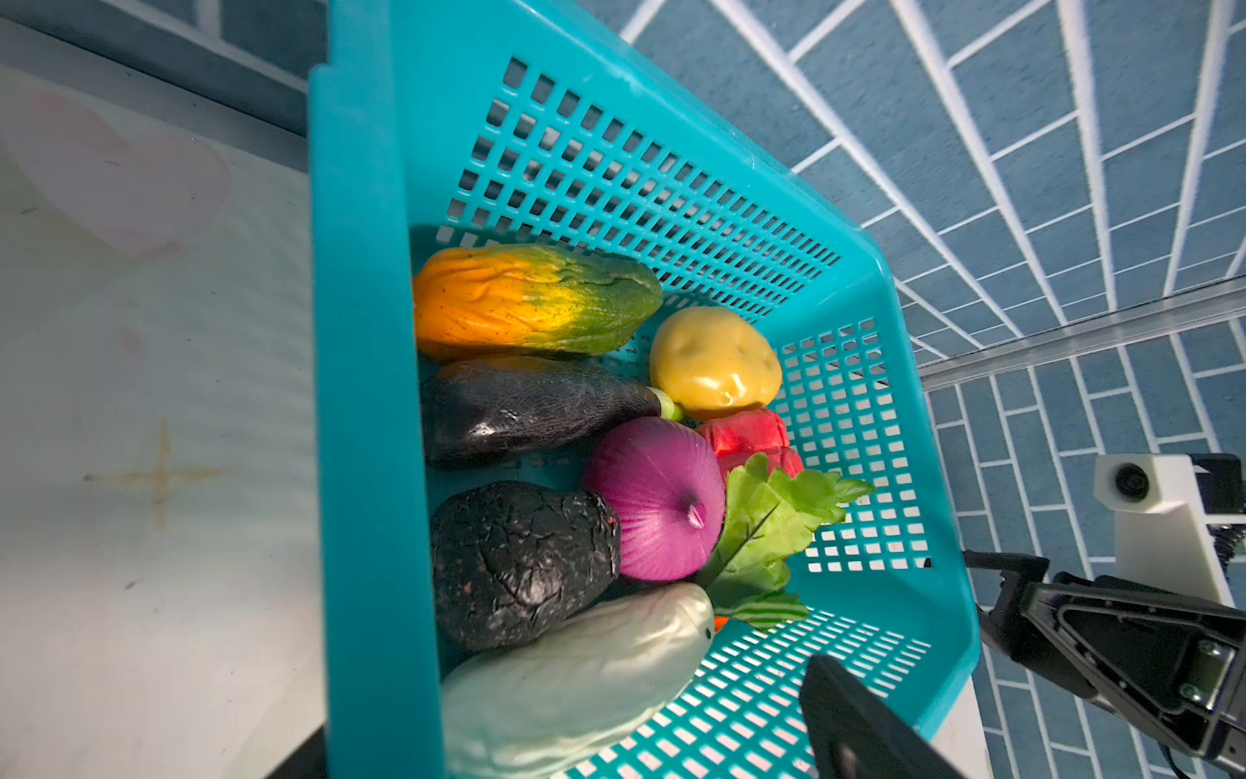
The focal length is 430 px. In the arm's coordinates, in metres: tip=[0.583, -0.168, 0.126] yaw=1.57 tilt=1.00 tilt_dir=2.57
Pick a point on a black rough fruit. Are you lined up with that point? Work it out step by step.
Black rough fruit: at (520, 560)
Going straight down, the gripper lands at: (479, 649)
Error right in the image: about 0.006 m
Error up in the image: about 0.025 m
Image right, in the arm's axes = (cos(yaw), sin(yaw)) = (cos(1.57), sin(1.57)) = (0.001, 1.000)
Image up, in the arm's axes = (-sin(yaw), cos(yaw)) = (-1.000, 0.001)
Move = error right * image right + error up * image up = 0.006 * (0.001, 1.000) + 0.025 * (-1.000, 0.001) = (-0.025, 0.006) m
New position = tip + move = (0.583, -0.168) + (-0.025, 0.006) = (0.558, -0.162) m
Length of the move = sqrt((-0.025)^2 + 0.006^2) = 0.026 m
Lined up (within 0.02 m)? 0.026 >= 0.02, so no
